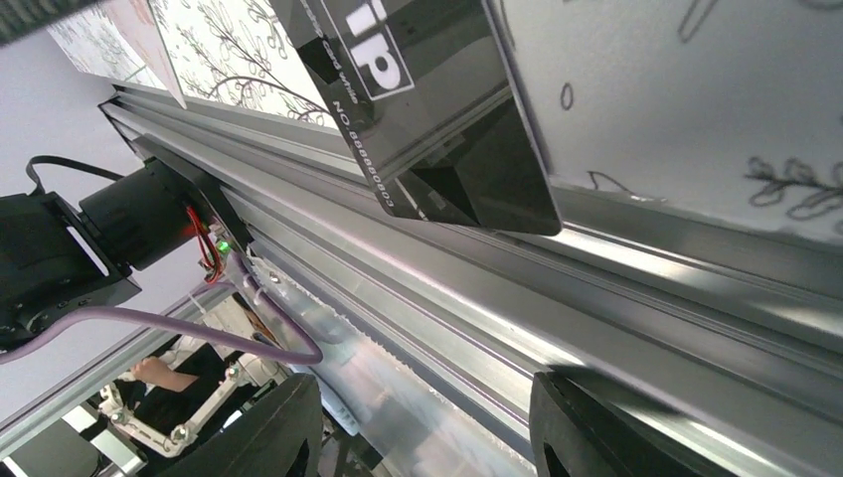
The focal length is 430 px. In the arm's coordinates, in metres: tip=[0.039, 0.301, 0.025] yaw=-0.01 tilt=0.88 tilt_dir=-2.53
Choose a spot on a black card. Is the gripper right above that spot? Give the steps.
Black card: at (402, 59)
Spot straight below the gripper: (484, 340)
Offset right in the picture ≈ -0.027 m
Offset up in the picture ≈ 0.060 m
Picture right, in the arm's axes = (cos(yaw), sin(yaw)) = (cos(-0.01), sin(-0.01)) = (1.000, -0.010)
Picture up, in the arm's axes = (-sin(yaw), cos(yaw)) = (0.010, 1.000)
Move = offset right × picture right + offset up × picture up = -0.027 × (1.000, -0.010) + 0.060 × (0.010, 1.000) = (-0.026, 0.060) m
New position = tip + move = (0.039, 0.301) + (-0.026, 0.060) = (0.013, 0.361) m
Distance to move = √((-0.026)² + 0.060²) = 0.065 m
Lined up (within 0.02 m)? 0.065 ≥ 0.02, so no
